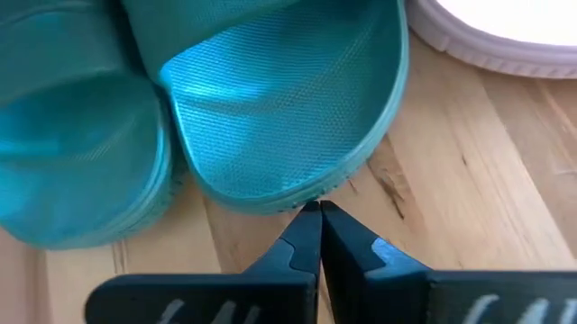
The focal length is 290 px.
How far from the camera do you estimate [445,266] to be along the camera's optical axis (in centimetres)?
11.3

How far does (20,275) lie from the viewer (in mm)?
149

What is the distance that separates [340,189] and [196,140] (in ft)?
0.21

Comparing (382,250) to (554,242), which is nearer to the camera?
(382,250)

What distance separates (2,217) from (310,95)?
0.14 m

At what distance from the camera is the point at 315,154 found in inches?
4.23

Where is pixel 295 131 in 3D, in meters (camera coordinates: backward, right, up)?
(-0.112, 0.001, 0.012)

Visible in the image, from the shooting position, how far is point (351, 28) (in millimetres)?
113

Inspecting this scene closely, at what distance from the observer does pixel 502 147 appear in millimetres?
117

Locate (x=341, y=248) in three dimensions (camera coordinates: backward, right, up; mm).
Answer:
(-73, 12, -21)

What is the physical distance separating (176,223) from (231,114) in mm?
60

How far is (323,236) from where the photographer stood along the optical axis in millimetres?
86

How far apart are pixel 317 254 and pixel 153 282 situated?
1.54 inches

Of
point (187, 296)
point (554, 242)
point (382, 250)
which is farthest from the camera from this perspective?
point (554, 242)

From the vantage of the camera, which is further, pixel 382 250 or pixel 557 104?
pixel 557 104

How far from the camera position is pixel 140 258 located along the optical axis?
5.44 inches

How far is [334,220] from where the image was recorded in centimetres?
8.7

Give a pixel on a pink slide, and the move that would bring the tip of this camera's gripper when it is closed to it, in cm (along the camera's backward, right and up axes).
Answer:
(505, 36), offset (0.1, 6.8, 6.5)
